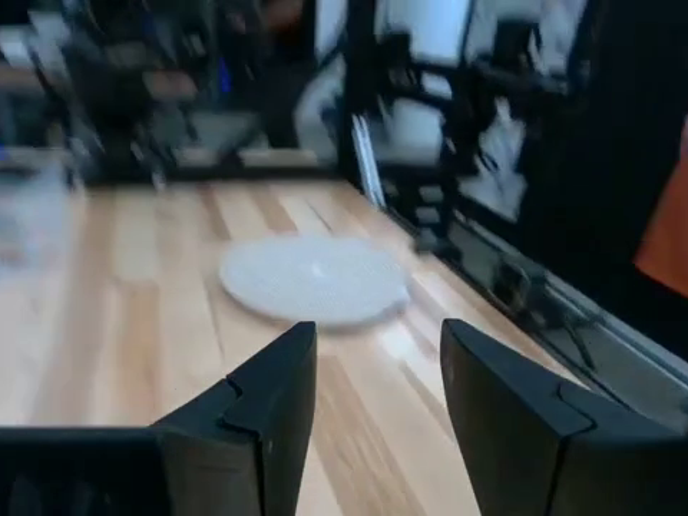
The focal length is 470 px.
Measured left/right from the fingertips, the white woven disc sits 3 centimetres left.
